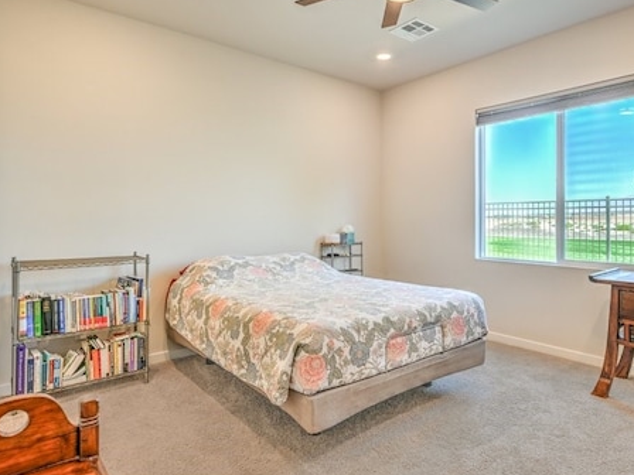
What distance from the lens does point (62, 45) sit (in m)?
3.10

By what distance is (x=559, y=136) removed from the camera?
11.6 feet

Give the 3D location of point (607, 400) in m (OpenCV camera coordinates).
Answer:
(1.89, 1.06, 2.69)

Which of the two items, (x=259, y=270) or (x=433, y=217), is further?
(x=433, y=217)

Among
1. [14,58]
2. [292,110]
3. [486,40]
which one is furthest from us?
[292,110]

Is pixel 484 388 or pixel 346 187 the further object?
pixel 346 187

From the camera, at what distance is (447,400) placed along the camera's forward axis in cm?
273

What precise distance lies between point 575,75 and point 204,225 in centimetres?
341

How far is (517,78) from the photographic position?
3722 mm

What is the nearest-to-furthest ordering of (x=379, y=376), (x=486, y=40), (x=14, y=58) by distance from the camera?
(x=379, y=376)
(x=14, y=58)
(x=486, y=40)

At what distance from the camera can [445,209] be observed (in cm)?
439

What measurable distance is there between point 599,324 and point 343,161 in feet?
9.54

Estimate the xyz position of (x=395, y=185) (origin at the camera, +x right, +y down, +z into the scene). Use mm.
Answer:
(948, -624, 4953)

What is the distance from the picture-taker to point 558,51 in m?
3.43

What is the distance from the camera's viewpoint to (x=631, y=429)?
2334mm

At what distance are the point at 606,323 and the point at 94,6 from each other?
4.68 m

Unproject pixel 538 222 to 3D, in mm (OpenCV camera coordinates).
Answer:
(2047, -141, 3774)

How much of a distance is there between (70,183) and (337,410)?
2521 millimetres

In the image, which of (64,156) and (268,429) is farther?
(64,156)

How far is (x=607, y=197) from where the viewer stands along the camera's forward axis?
3.28 meters

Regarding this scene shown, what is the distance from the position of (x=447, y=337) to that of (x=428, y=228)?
2.06 metres

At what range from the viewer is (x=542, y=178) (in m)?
3.73

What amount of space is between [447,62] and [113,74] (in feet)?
10.1
